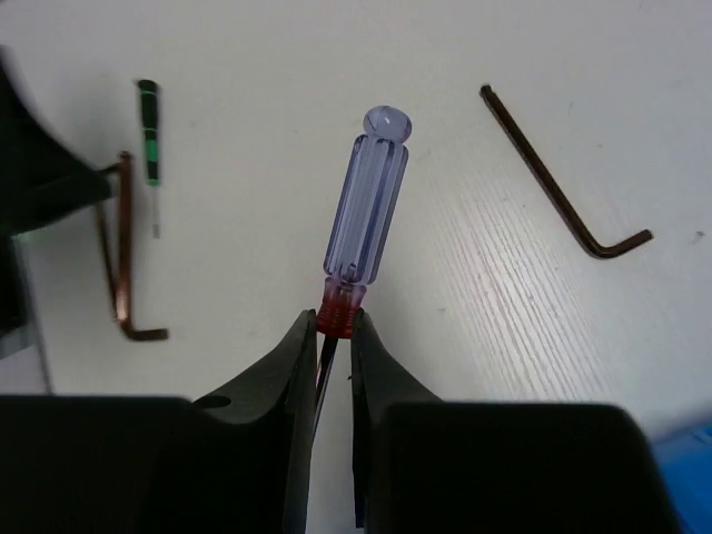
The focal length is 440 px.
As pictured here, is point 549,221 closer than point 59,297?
Yes

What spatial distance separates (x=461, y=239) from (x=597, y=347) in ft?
0.39

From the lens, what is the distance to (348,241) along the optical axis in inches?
5.61

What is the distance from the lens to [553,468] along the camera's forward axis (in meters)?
0.03

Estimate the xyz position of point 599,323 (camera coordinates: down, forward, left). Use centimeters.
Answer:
(3.4, 29.5, -16.6)

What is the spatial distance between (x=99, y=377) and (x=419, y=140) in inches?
13.47

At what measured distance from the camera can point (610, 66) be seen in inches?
12.39

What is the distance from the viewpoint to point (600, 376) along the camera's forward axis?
291 mm

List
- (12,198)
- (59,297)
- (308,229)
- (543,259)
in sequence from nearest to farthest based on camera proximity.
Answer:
1. (12,198)
2. (543,259)
3. (308,229)
4. (59,297)

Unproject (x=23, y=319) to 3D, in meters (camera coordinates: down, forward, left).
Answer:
(0.044, 0.410, 0.317)

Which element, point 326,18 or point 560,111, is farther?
point 326,18

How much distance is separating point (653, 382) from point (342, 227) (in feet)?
0.85

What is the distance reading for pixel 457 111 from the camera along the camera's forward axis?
337mm

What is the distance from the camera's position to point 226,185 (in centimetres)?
37.6

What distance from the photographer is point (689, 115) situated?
298mm

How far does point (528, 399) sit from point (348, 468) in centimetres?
13.9

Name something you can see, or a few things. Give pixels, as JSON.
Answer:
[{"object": "clear blue-handled screwdriver", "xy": [368, 195]}]

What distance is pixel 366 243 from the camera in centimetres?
14.3
